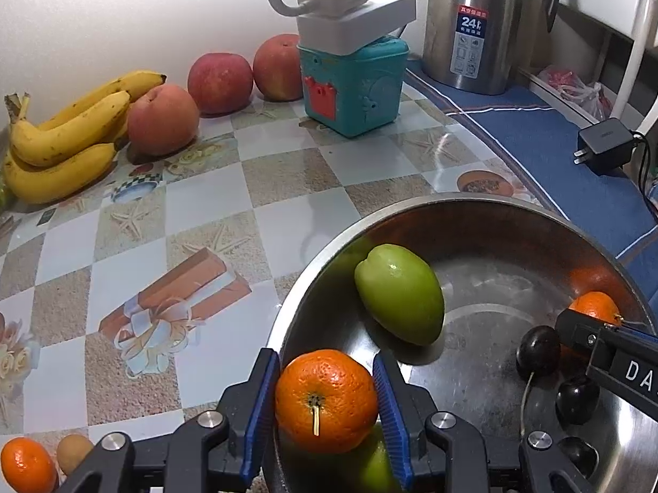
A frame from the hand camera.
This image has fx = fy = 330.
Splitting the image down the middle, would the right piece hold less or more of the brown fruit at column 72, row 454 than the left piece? less
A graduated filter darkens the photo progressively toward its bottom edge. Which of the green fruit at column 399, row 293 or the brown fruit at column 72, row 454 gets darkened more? the brown fruit
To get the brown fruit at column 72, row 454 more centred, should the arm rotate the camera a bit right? no
